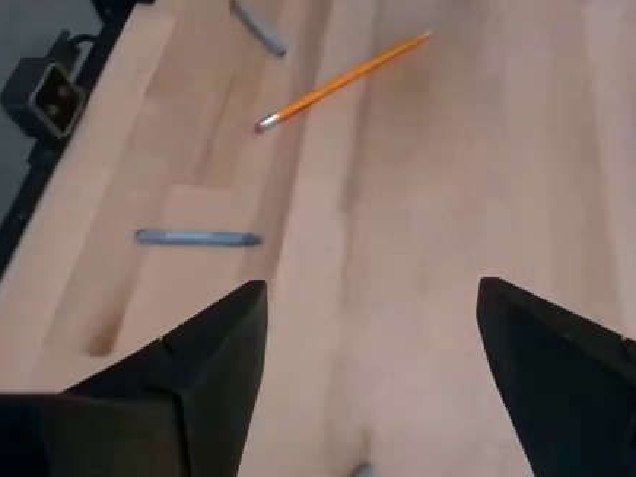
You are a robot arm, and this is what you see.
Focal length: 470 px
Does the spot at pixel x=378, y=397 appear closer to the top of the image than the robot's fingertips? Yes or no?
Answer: No
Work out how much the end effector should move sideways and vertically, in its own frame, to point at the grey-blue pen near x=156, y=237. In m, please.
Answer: 0.130 m left / 0.074 m down
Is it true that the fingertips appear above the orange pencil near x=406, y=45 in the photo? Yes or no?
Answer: No
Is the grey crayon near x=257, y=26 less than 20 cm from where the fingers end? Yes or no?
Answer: No
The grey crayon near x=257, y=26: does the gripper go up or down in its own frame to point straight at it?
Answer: Up
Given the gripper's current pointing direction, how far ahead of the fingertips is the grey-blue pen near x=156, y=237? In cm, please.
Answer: 21.0 cm
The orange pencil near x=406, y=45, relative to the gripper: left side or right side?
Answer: Right
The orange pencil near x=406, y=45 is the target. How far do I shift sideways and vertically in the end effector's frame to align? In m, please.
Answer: 0.060 m right / 0.051 m up
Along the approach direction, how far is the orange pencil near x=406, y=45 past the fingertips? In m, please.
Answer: 0.346 m
